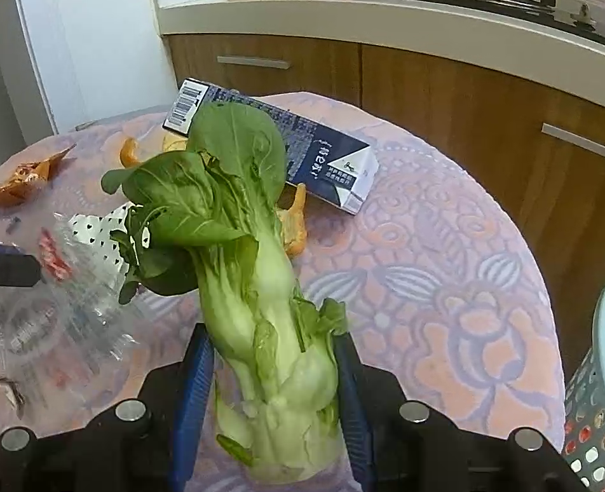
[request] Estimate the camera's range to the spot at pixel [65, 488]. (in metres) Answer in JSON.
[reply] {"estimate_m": 0.059}
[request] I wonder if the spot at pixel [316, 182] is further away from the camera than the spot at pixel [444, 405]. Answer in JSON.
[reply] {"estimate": true}
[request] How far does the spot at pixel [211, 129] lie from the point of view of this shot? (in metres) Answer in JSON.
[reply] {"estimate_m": 0.115}
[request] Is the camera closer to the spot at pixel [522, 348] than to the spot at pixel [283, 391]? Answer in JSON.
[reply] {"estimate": false}
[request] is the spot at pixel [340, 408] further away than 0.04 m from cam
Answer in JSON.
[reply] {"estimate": true}
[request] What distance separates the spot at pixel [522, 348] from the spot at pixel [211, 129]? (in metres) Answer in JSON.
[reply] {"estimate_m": 0.174}
